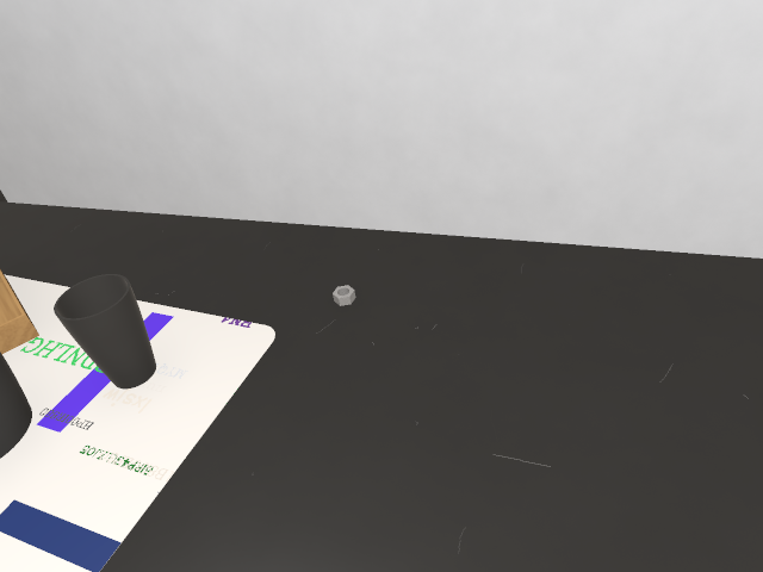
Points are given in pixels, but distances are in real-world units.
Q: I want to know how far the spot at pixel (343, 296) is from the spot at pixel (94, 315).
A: ~184 millimeters
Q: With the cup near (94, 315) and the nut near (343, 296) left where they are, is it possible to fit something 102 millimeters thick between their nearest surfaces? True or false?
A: true
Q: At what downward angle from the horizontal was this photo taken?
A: ~37°
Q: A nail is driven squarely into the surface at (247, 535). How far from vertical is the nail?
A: ~0°
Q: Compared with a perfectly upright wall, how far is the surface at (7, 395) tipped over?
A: ~5°
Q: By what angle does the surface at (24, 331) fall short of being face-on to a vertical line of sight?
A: ~90°
